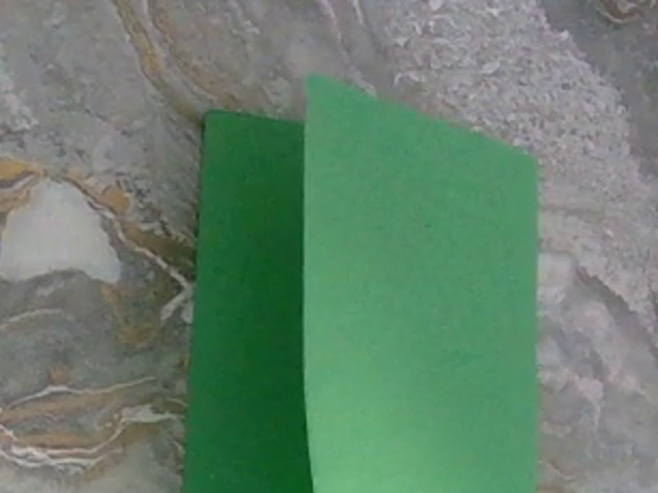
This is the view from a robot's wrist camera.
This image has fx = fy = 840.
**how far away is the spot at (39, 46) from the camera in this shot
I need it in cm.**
14.6 cm

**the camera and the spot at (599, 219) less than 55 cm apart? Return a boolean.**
True

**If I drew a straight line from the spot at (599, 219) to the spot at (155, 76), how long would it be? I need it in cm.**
14.0 cm

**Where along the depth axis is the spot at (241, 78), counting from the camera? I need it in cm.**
17.0 cm

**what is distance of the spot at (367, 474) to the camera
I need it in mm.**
144 mm

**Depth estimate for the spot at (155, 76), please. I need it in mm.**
159 mm

